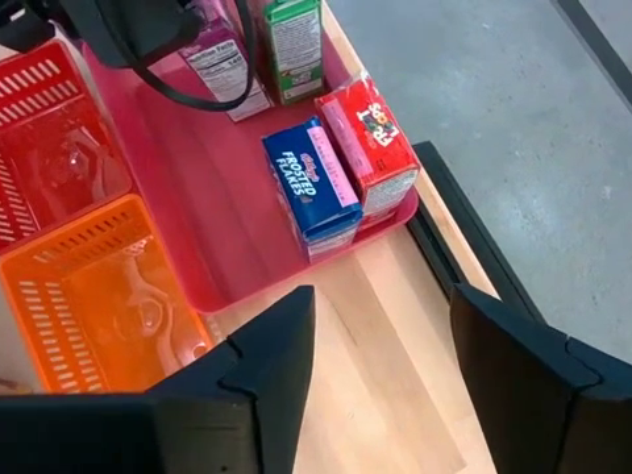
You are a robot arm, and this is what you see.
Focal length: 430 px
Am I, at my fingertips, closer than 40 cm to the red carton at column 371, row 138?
yes
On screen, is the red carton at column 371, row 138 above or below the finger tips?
above
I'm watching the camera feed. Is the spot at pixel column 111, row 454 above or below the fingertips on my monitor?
below
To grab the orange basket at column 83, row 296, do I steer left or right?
left
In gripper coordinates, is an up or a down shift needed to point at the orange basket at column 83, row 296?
down
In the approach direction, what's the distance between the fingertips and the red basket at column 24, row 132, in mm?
300 mm
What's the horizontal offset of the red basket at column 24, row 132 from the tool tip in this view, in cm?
31.2 cm left
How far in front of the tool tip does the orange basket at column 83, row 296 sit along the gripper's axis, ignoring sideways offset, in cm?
22.1 cm
